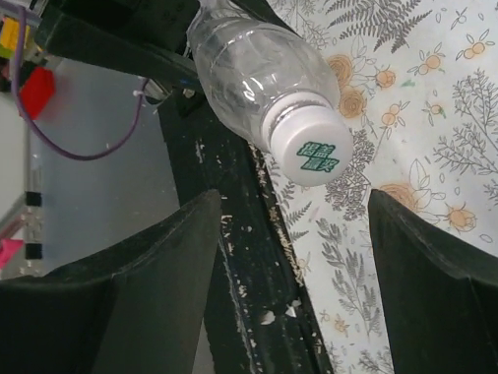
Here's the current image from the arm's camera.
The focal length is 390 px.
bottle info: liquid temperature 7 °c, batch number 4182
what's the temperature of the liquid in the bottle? the liquid in the bottle is at 7 °c.
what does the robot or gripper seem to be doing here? it seems to be reaching for a clear plastic bottle.
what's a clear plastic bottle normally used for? holding drinks or other liquids
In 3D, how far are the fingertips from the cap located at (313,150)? The cap located at (313,150) is 21 mm away.
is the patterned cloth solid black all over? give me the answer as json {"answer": "no"}
